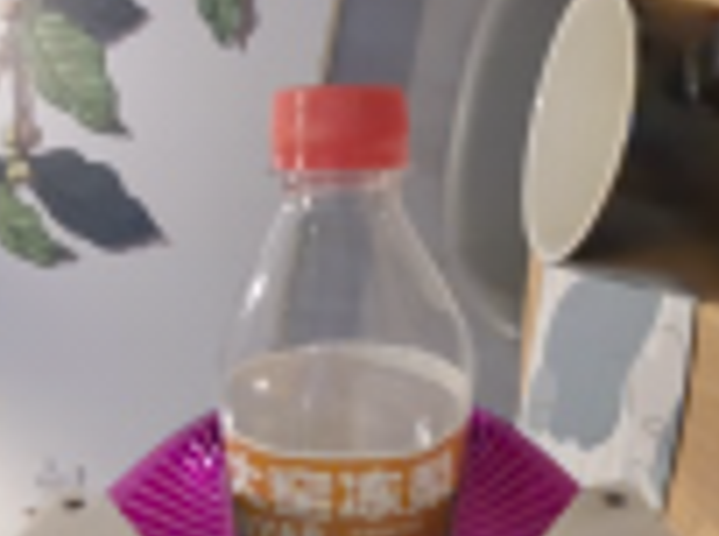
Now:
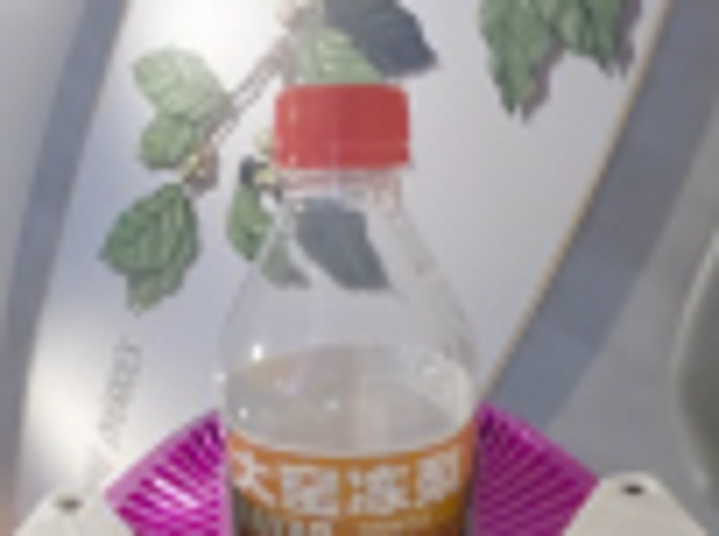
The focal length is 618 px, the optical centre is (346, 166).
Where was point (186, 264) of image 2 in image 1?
out of view
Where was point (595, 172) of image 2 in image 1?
[320, 80]
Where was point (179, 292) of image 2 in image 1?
out of view
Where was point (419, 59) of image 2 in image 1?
[131, 18]
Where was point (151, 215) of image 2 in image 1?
out of view
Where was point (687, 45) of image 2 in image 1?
out of view
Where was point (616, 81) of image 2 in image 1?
out of view
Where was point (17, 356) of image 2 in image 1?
out of view
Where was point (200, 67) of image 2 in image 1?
out of view
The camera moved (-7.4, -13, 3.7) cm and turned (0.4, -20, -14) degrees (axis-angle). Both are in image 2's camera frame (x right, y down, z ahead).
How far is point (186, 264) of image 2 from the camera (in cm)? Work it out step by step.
In image 1: out of view, so can't triangulate
Depth ≈ 149.8 cm
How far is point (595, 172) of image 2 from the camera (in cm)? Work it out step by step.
In image 1: (320, 80)
Lens distortion: too large to triangulate
Depth ≈ 111.9 cm
